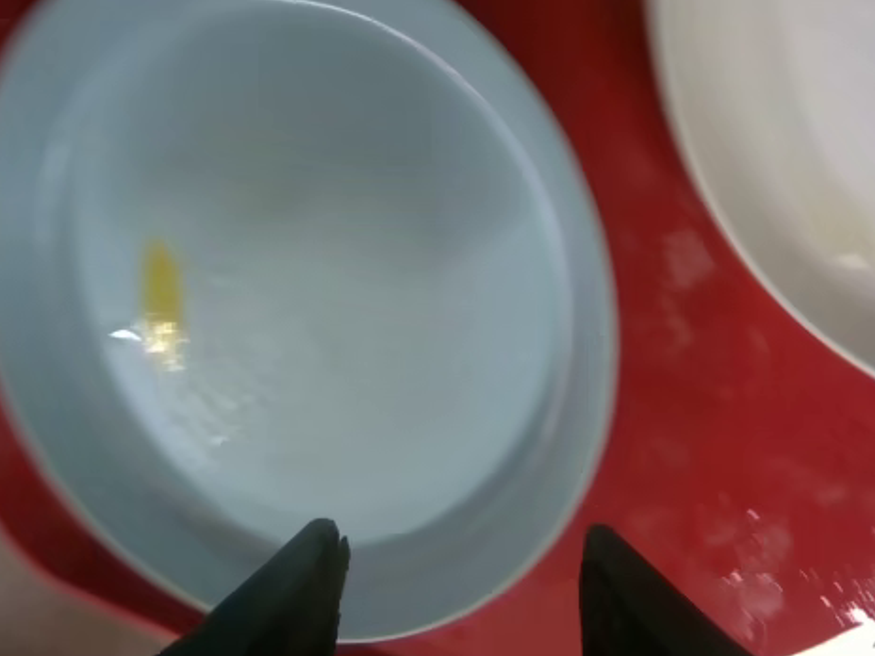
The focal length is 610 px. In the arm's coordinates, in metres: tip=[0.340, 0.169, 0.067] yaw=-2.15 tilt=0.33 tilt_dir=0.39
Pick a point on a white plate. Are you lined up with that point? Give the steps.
White plate: pixel (300, 140)
Spot straight below the gripper: (531, 397)
Gap right in the image ~ -0.063 m
Gap up in the image ~ 0.066 m
Image right, in the arm's axes = (cos(yaw), sin(yaw)) = (cos(-2.15), sin(-2.15)) = (-0.547, -0.837)
Image up, in the arm's axes = (-sin(yaw), cos(yaw)) = (0.837, -0.547)
Move = gap right * image right + gap up * image up = -0.063 * (-0.547, -0.837) + 0.066 * (0.837, -0.547) = (0.090, 0.017) m
New position = tip + move = (0.340, 0.169) + (0.090, 0.017) = (0.430, 0.186) m
Length of the move = sqrt(0.090**2 + 0.017**2) = 0.092 m
Lined up (within 0.02 m)? 0.092 >= 0.02, so no
